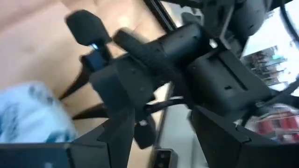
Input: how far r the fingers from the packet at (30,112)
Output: 14.6 cm away.
